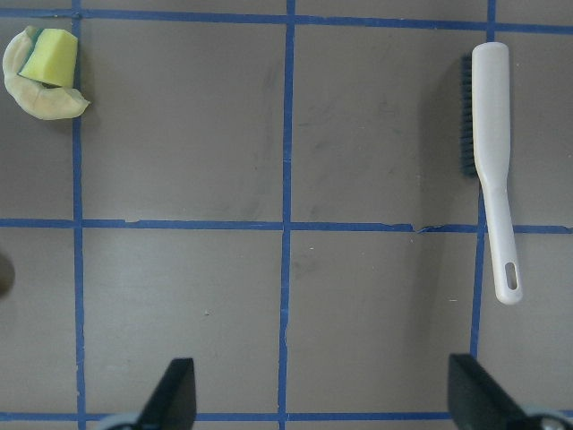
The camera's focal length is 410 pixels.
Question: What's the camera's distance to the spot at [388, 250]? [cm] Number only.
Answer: 50.3

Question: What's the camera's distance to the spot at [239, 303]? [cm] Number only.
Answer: 50.1

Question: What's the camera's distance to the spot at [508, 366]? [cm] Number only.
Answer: 52.1

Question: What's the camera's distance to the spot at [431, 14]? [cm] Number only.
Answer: 47.8

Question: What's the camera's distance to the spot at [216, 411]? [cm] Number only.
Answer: 51.2

